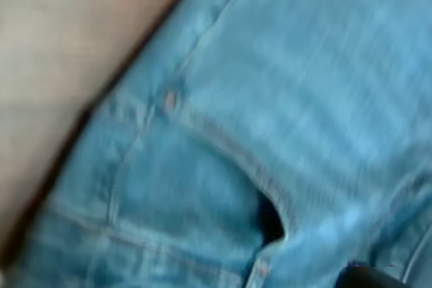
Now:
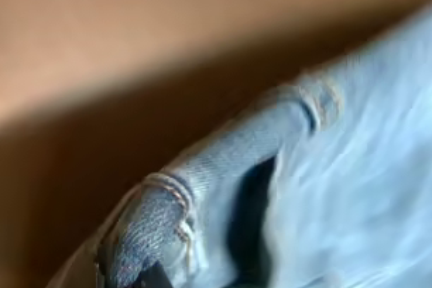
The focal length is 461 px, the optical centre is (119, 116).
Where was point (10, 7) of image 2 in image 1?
out of view
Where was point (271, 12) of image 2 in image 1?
out of view
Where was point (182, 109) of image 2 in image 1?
out of view
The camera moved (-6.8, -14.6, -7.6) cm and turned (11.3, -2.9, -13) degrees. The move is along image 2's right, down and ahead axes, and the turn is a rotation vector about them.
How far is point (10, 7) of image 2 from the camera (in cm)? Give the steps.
Match in image 1: out of view, so can't triangulate
Estimated depth ≈ 24.8 cm
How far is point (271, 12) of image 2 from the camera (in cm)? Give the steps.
Match in image 1: out of view, so can't triangulate
Estimated depth ≈ 30.7 cm
